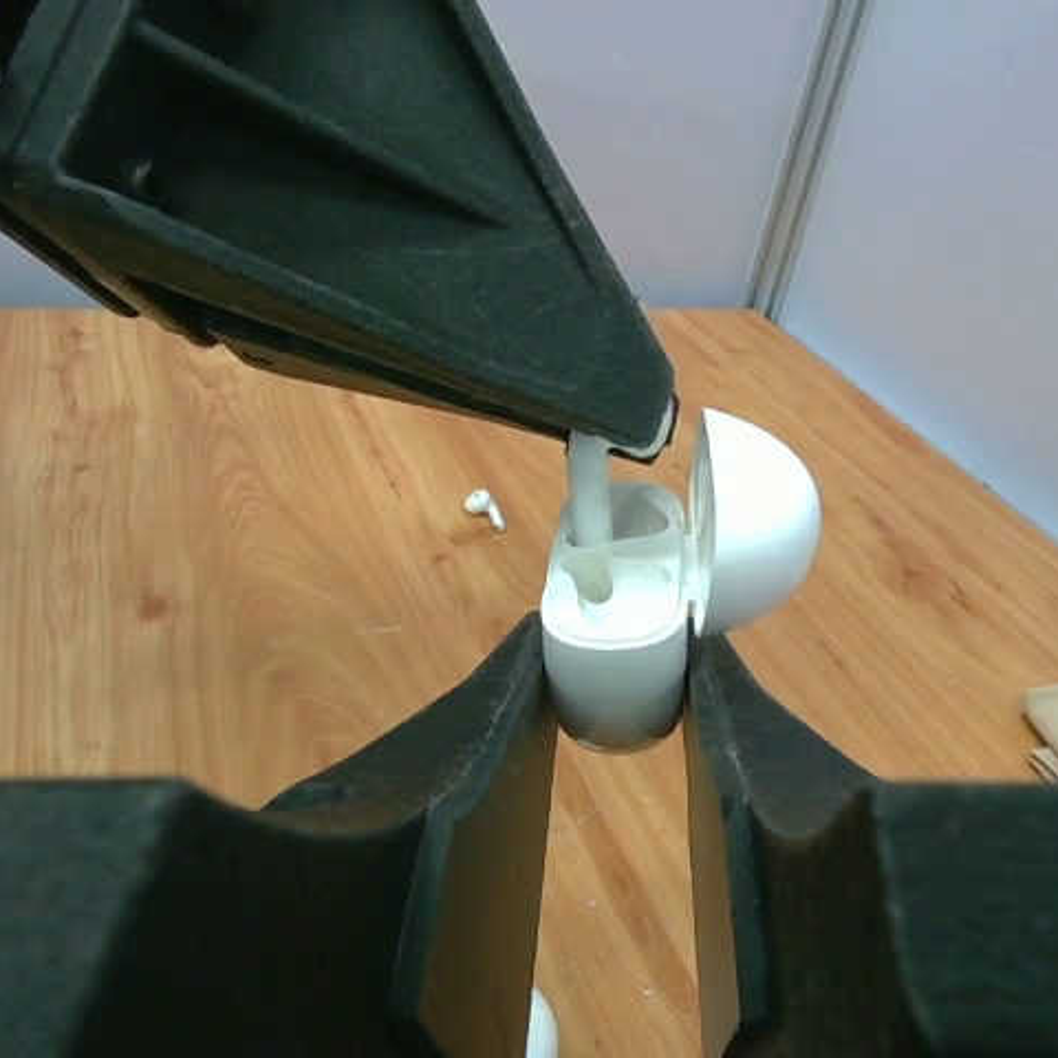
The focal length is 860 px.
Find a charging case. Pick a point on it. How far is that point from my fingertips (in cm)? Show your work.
Where the fingertips would meet: pixel (622, 636), depth: about 14.9 cm
Charging case: pixel (624, 607), depth: about 11.7 cm
Forward = object depth - fingertip depth = 11.7 - 14.9 = -3.2 cm
Right of the fingertips: about 0.2 cm
Down from the fingertips: about -0.8 cm
Straight-line distance = sqrt(forward^2 + right^2 + down^2) = sqrt((-3.2)^2 + 0.2^2 + (-0.8)^2) = 3.3 cm
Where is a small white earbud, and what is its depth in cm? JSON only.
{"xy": [477, 505], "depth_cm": 51.7}
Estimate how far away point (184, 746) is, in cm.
34.9
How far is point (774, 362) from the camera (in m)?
0.822
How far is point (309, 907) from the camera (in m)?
0.044
